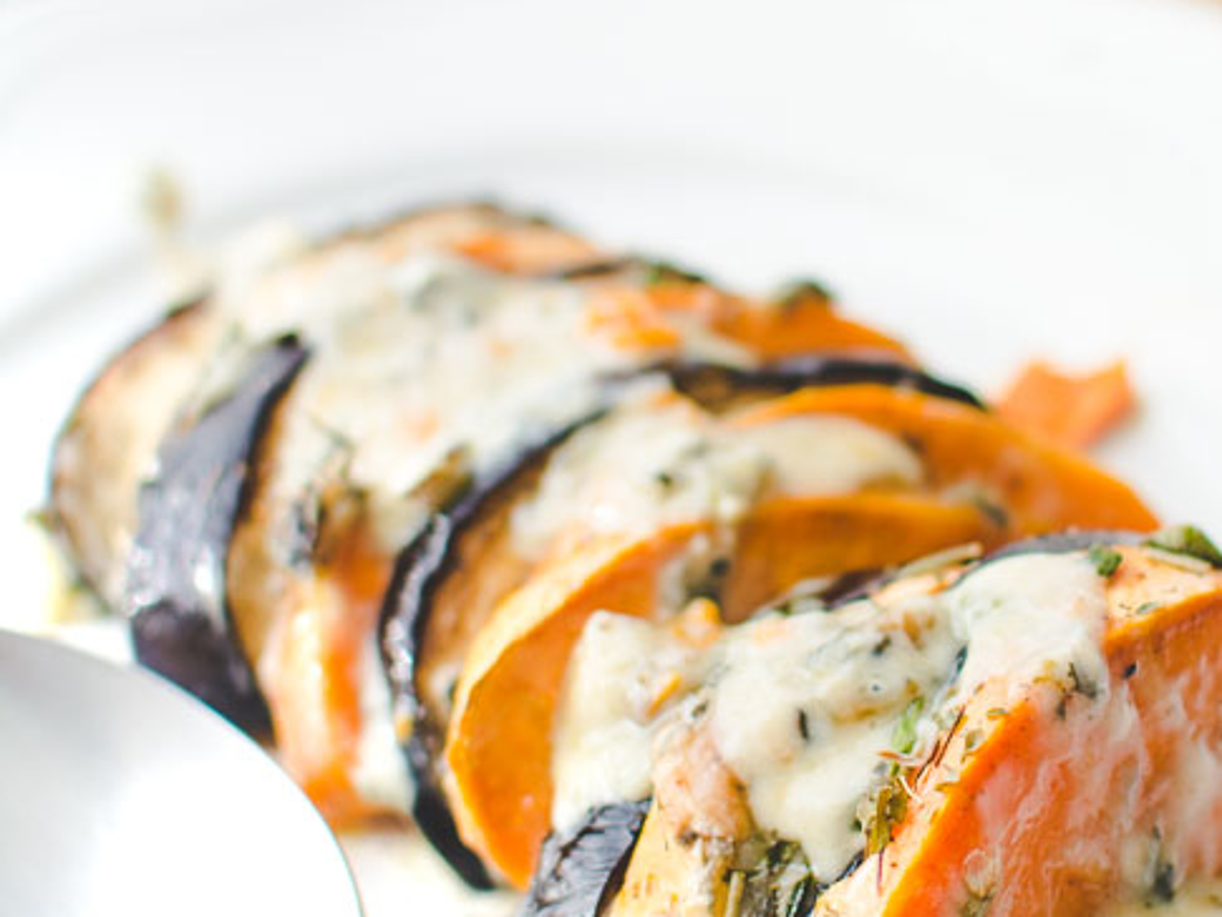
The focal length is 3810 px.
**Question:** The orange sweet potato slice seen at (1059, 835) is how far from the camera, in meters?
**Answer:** 0.326 m

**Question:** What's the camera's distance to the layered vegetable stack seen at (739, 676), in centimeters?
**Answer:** 34.4 cm

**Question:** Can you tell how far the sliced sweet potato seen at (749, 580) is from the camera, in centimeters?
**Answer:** 36.0 cm

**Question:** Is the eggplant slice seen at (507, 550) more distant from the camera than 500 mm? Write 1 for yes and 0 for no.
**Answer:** 0

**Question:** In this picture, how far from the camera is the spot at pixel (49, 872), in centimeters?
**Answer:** 35.9 cm

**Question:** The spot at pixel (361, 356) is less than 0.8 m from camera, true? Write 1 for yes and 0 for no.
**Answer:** 1

